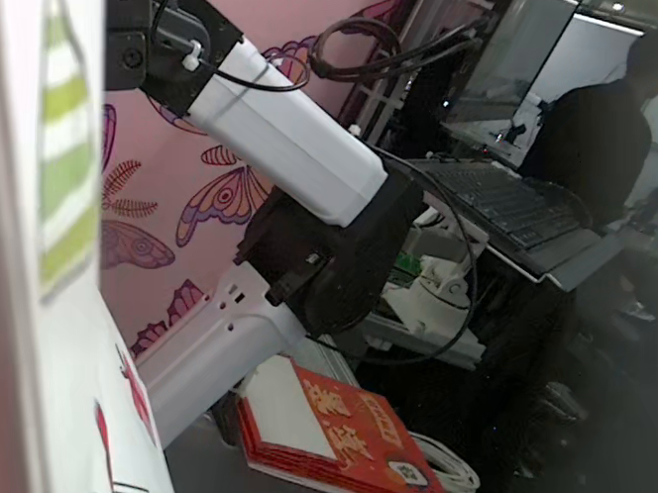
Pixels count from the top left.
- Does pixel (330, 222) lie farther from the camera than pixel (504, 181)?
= No
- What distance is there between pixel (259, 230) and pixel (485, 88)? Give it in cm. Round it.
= 25
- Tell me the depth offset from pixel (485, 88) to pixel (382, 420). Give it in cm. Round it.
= 41
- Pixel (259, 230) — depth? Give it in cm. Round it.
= 54
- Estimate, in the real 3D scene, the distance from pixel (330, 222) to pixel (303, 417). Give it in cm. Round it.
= 49
